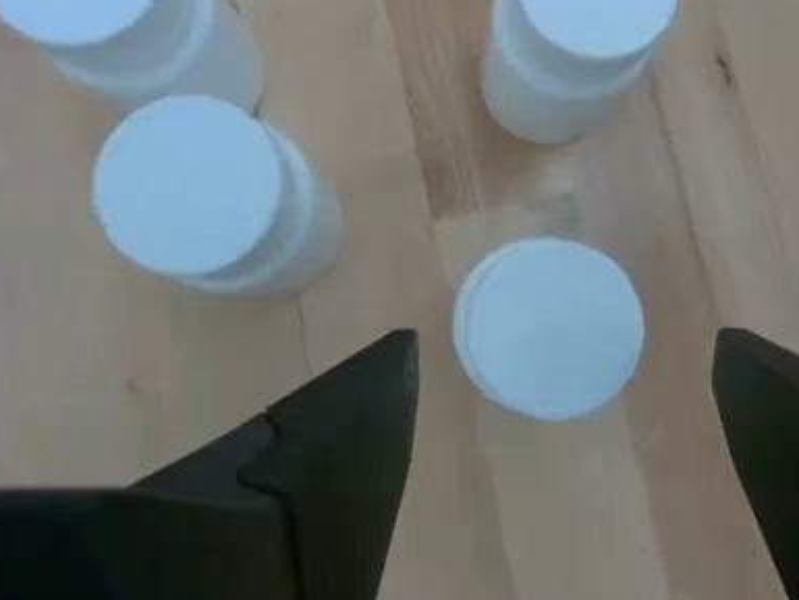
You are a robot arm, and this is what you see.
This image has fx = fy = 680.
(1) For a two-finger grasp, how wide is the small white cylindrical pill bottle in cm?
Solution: 4 centimetres
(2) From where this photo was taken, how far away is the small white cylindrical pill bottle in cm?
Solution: 13 centimetres
